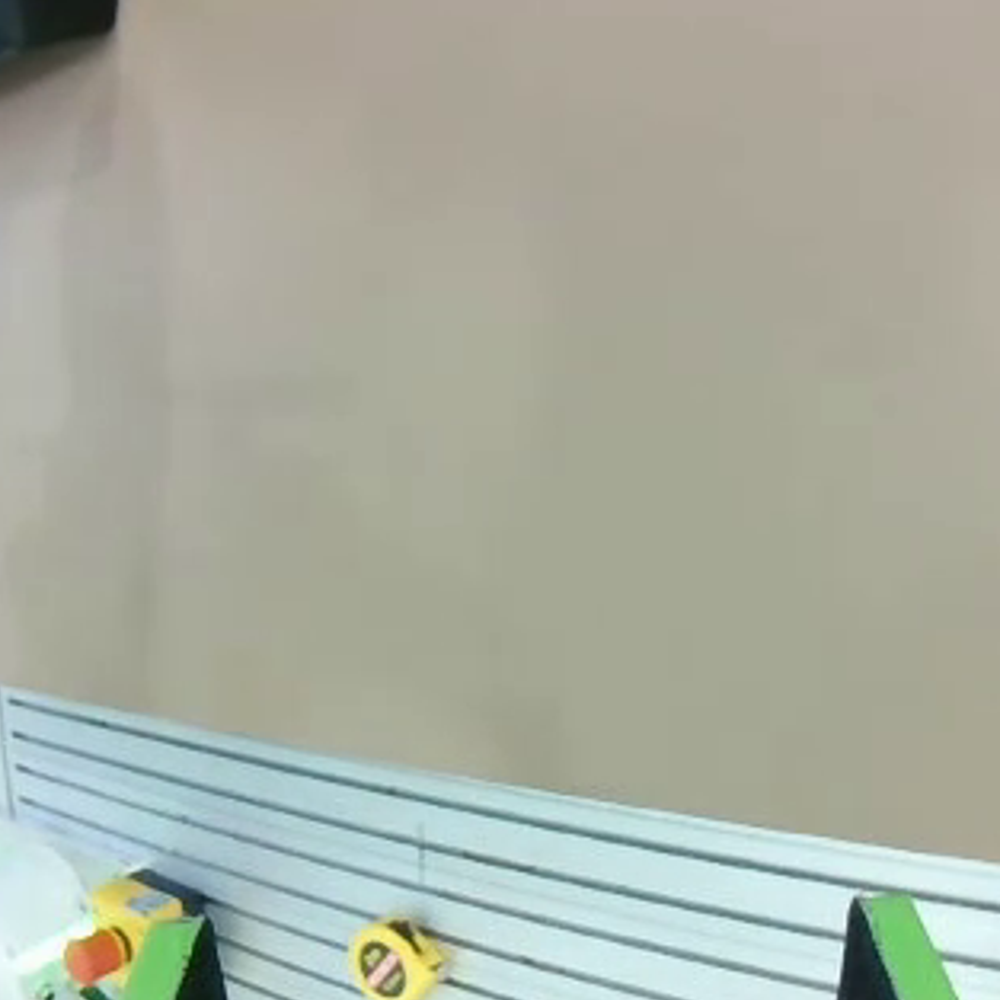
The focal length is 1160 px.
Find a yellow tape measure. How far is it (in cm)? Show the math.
Position in the image: (397, 963)
Endpoints: (362, 931), (423, 992)
Span in pixels = √((423 - 362)² + (992 - 931)²) = 86 px
Actual span ≈ 5.5 cm
Distance = focal length · actual span / span in pixels = 1160 · 5.5 / 86 = 74.2 cm
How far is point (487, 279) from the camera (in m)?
0.451
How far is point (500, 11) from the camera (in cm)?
42.7
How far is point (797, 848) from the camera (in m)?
0.563
